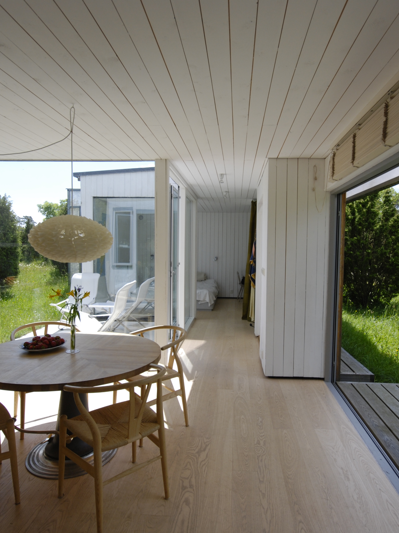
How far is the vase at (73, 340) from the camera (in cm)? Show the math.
Opposite edges: (74, 324), (69, 353)
True size ≈ 20.2 cm
Apparent size = √((74 − 69)² + (353 − 324)²) = 29 px
Focal length ≈ 330 px
Distance from the camera = focal length × true size ÷ apparent size = 330 × 20.2 ÷ 29 = 229.9 cm
